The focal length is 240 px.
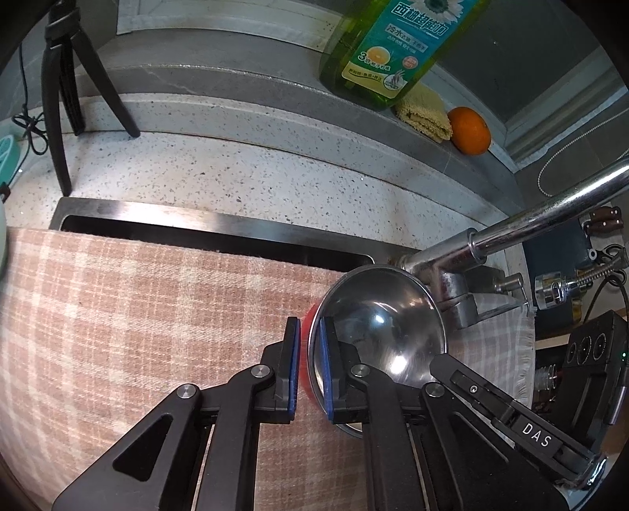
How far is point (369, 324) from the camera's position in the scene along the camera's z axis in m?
0.171

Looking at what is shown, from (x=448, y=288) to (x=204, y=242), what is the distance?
0.227 meters

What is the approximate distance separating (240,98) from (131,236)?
168 mm

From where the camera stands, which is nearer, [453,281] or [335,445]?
[335,445]

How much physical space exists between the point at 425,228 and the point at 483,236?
0.149 meters

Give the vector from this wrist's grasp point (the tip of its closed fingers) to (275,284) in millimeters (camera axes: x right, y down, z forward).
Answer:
(-25, -17, 45)

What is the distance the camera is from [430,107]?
21.8 cm

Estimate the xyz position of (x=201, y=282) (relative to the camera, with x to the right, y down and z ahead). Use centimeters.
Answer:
(-7.6, 1.5, 15.6)

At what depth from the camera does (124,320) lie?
0.416 feet

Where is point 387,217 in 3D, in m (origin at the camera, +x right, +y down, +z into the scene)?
(0.096, -0.055, 0.288)

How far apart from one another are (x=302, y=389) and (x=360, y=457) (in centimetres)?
8.9

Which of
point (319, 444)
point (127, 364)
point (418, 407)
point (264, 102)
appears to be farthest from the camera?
point (264, 102)

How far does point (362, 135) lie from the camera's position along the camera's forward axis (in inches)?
9.54

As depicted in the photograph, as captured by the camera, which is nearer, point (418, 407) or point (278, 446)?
point (418, 407)

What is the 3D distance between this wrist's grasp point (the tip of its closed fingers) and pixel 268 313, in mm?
48

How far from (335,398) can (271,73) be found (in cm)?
25.7

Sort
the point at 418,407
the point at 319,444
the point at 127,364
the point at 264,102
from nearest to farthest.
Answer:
1. the point at 418,407
2. the point at 127,364
3. the point at 319,444
4. the point at 264,102

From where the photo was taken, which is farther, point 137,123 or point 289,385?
point 137,123

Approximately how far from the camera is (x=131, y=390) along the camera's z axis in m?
0.113

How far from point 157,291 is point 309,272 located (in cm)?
11.6

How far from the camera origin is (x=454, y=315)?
19.5 cm

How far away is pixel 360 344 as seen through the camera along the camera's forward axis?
16.5 cm

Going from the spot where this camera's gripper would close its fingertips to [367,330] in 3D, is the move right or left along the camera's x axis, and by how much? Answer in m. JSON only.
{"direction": "right", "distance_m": 0.042}

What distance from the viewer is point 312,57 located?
0.213 metres

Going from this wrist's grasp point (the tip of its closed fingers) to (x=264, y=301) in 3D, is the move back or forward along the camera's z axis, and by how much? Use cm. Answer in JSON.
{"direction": "forward", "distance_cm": 3.9}

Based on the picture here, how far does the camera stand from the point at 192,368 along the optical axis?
0.135 m

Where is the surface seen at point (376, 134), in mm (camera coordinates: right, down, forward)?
(75, -144, 240)
